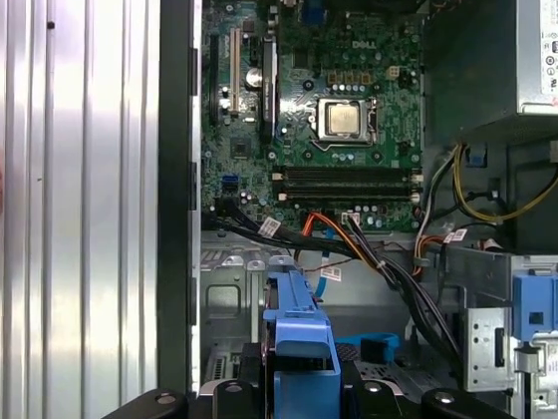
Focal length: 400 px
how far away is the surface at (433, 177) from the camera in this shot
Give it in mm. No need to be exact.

438 mm

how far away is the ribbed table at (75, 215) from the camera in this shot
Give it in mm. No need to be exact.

420 mm

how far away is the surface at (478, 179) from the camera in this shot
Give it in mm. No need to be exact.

457 mm

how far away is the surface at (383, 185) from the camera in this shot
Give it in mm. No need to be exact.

432 mm

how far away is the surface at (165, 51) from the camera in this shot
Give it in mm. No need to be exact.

259 mm

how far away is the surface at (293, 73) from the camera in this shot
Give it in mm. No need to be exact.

429 mm

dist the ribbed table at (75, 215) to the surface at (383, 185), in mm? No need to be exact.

335 mm

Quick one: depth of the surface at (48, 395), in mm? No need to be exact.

413 mm

